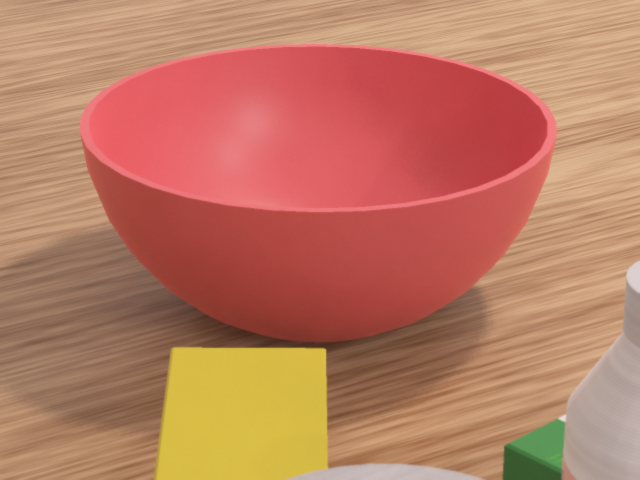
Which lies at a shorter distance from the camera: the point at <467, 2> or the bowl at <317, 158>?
The bowl at <317, 158>

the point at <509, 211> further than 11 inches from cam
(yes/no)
Yes

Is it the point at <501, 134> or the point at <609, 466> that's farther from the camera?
The point at <501, 134>

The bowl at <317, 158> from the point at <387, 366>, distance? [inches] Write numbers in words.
Five inches

